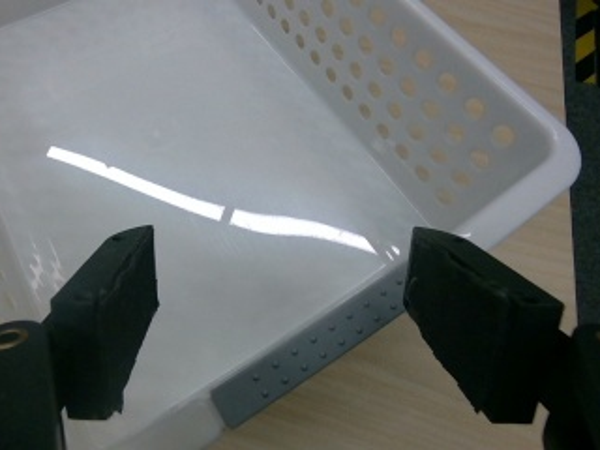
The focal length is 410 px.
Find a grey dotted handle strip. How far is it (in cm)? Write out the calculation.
Location: (299, 359)
Edges: (306, 329), (327, 362)
Size in pixels = √((327 − 306)² + (362 − 329)²) = 39 px
Physical size ≈ 1.0 cm
Distance = focal length × physical size ÷ size in pixels = 410 × 1.0 ÷ 39 = 10.5 cm
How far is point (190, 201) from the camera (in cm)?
22.1
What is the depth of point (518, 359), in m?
0.067
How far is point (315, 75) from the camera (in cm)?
24.4
